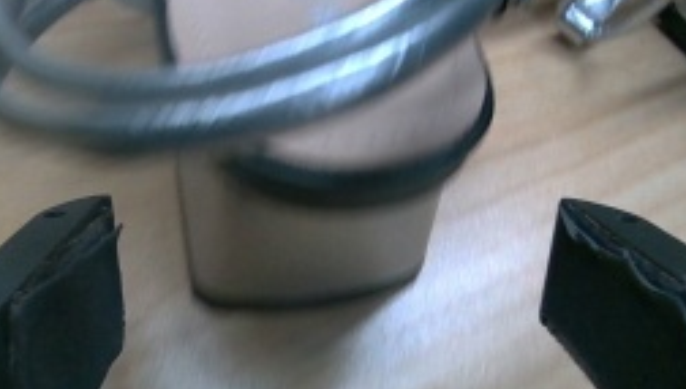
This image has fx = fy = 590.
estimated depth of pixel (x=406, y=286) = 5.2 inches
range to pixel (x=328, y=72) = 3.1 inches
pixel (x=360, y=42) z-depth = 3.2 inches
sensor-to-pixel (x=99, y=330) distance = 3.4 inches
pixel (x=366, y=314) depth from viewpoint = 5.0 inches
pixel (x=159, y=189) distance from viewpoint = 5.3 inches
distance pixel (x=328, y=72) to pixel (x=366, y=314) = 2.5 inches
spatial distance pixel (x=99, y=330) to pixel (x=360, y=42) = 2.2 inches
